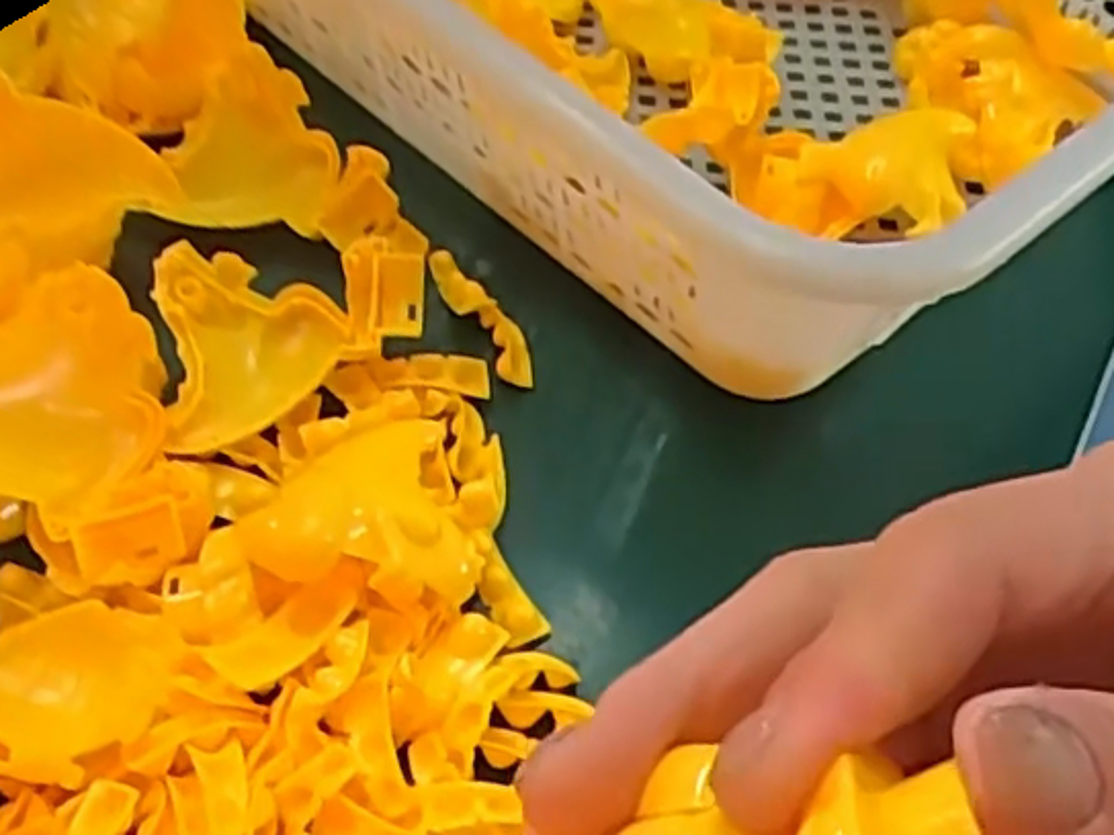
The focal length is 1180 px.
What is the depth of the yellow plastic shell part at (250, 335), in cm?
30.9
